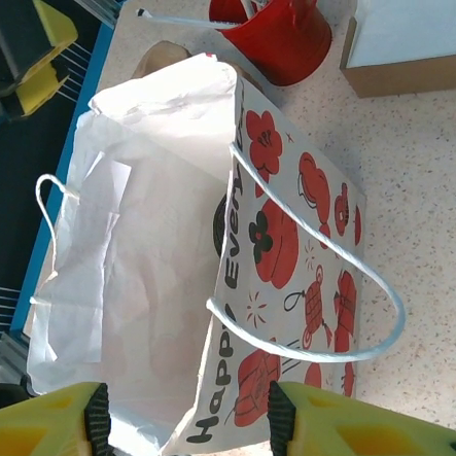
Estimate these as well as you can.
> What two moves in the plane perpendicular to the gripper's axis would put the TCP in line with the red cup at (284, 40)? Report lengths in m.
To center the red cup at (284, 40) on the tool axis, the gripper moves 0.11 m right and 0.09 m up.
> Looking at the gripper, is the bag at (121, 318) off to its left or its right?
Measured against the claw, the bag at (121, 318) lies left.
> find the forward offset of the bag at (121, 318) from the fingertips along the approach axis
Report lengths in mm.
The gripper's remaining advance to be level with the bag at (121, 318) is 190 mm.
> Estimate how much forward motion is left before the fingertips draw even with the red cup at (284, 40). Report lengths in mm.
Measured along the approach axis, the fingertips are short of the red cup at (284, 40) by 420 mm.
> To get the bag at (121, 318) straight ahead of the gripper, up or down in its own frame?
In the gripper's frame, pointing straight at the bag at (121, 318) requires the gripper to move down.
